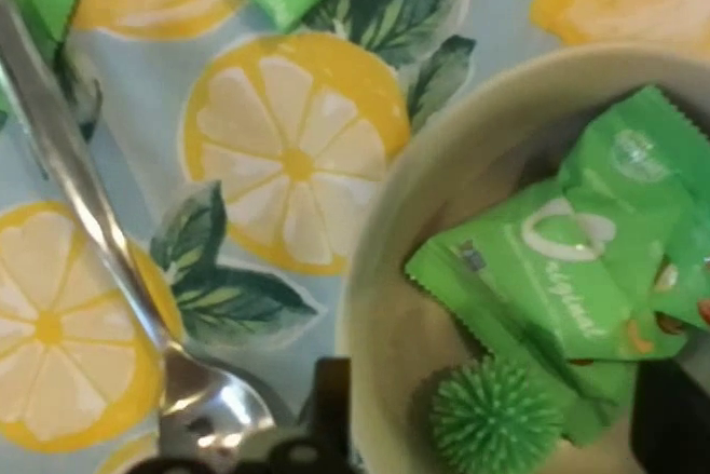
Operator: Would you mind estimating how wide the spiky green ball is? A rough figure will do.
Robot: 4 cm.
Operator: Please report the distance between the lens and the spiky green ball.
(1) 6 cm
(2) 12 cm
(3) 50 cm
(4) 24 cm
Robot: 4
